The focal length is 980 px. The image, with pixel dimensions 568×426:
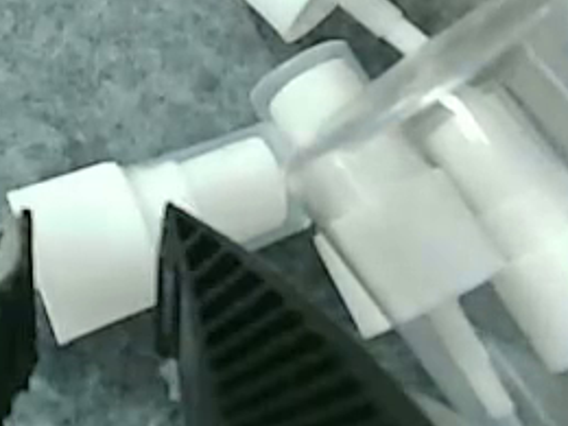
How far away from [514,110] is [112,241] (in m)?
0.06

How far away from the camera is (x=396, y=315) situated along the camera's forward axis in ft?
0.49

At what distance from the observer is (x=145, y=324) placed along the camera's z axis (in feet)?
0.55

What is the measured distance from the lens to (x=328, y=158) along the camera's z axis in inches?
5.97

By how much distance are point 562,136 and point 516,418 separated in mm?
43

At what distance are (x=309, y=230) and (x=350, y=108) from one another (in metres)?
0.03

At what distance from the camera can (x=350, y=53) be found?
163mm

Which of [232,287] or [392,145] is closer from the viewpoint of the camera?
[232,287]

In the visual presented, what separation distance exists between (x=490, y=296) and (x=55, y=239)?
0.215 ft

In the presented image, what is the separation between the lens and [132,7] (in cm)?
16.6

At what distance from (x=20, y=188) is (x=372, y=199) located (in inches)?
2.26

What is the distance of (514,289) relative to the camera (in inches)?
5.99

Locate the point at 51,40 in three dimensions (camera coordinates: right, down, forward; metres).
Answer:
(-0.039, -0.029, 0.163)

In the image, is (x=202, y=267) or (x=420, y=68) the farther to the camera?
(x=420, y=68)

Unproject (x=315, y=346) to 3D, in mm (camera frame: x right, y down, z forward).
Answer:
(3, 15, 111)

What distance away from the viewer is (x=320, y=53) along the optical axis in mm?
159

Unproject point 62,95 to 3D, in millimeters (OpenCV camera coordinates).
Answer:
(-37, -20, 163)

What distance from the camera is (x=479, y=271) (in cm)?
15.1

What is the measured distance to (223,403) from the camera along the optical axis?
4.07 inches

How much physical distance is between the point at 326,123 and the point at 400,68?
14mm
